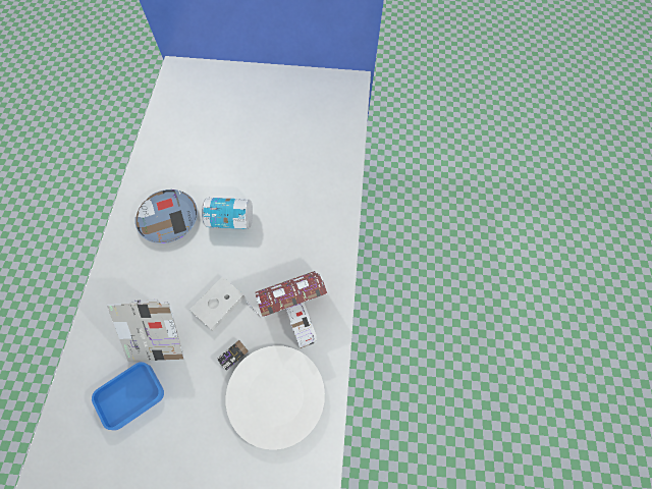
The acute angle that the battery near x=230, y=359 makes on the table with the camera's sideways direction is 43°.
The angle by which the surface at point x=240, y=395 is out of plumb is 70°.
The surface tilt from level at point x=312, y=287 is 30°.
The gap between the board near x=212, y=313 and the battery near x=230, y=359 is 6.1 centimeters.
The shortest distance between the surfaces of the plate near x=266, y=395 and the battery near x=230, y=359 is 0.7 centimeters.
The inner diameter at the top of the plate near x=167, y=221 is 15.0 centimeters.
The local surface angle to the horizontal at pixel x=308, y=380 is 20°.
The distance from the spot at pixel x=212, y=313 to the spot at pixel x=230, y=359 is 11.7 centimeters.
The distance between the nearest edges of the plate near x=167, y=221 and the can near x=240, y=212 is 2.6 centimeters.
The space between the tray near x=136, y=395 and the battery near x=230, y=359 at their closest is 12.7 centimeters.
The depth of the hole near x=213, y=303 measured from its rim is 0.8 centimeters.
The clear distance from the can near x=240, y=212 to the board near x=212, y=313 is 12.3 centimeters.
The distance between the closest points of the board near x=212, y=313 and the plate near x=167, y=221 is 14.9 centimeters.
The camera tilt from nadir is 25°.
